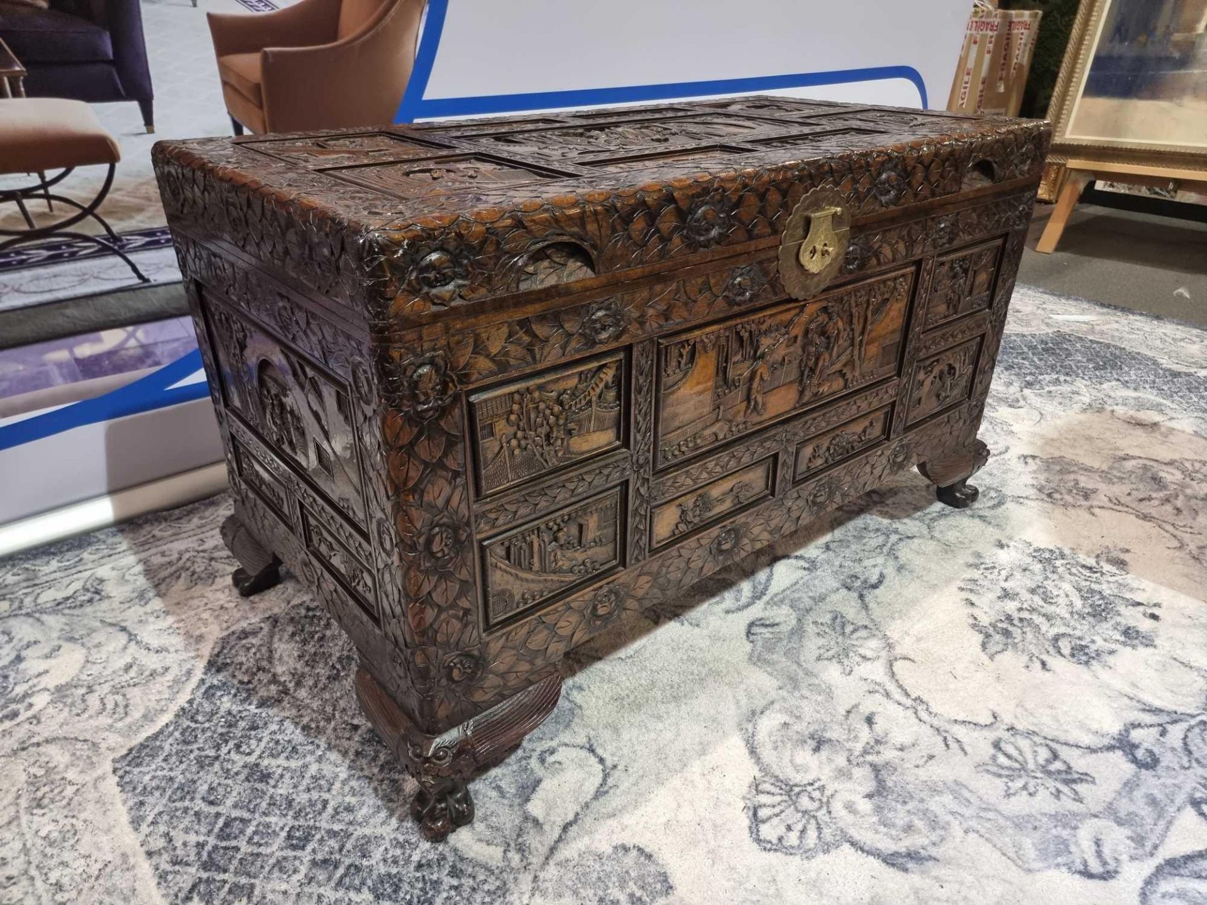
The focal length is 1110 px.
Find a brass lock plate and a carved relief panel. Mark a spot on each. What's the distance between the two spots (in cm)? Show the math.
Brass lock plate: pixel (814, 242), depth ≈ 122.9 cm
Carved relief panel: pixel (625, 136), depth ≈ 133.5 cm
Offset across the image ≈ 25.4 cm
Depth offset = 133.5 - 122.9 = 10.6 cm
Straight-line distance = √(offset across the image² + depth offset²) = √(25.4² + 10.6²) = 27.5 cm
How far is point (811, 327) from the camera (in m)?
1.309
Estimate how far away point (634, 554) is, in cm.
125.2
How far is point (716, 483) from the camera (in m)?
1.305
